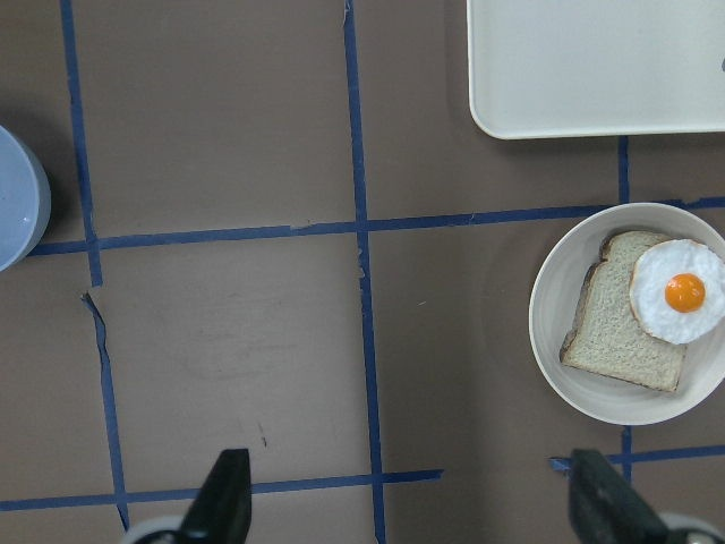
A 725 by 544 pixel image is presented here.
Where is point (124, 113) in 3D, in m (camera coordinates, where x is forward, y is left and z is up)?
(0.458, 0.211, 0.140)

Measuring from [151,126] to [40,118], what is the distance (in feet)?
0.314

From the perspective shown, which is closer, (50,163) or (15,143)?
(15,143)

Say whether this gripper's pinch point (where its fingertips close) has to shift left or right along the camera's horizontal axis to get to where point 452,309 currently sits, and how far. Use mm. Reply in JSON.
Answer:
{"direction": "right", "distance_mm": 68}

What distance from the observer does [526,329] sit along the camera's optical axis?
48.9cm

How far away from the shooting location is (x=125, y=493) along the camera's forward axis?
0.492 m

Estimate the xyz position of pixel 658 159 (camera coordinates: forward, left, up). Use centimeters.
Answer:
(47.8, -26.7, 10.5)

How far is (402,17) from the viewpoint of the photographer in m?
0.458

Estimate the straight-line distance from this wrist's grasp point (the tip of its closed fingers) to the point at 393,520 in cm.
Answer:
38.7

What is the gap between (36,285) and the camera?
470mm

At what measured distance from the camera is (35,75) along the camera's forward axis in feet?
1.482

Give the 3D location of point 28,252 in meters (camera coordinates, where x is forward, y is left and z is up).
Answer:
(0.464, 0.298, 0.020)

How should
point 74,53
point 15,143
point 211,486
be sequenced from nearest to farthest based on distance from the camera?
point 211,486, point 15,143, point 74,53

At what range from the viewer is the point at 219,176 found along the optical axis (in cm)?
46.6

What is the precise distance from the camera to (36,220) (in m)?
0.418

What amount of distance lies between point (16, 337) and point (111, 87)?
239 mm

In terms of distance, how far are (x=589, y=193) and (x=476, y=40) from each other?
6.71 inches

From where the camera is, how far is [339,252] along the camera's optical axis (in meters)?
0.476

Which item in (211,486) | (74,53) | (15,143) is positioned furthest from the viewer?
(74,53)

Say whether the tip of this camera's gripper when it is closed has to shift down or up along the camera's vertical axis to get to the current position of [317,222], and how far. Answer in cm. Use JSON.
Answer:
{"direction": "up", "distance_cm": 10.4}

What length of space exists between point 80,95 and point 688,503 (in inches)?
26.86

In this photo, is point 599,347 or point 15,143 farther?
point 599,347

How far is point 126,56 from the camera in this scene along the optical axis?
1.486ft

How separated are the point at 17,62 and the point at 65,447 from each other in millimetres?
345

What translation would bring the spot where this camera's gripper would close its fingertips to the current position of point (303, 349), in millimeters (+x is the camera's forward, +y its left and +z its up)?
(324, 70, -12)

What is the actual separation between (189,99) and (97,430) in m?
0.312

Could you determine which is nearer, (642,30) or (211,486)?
(211,486)
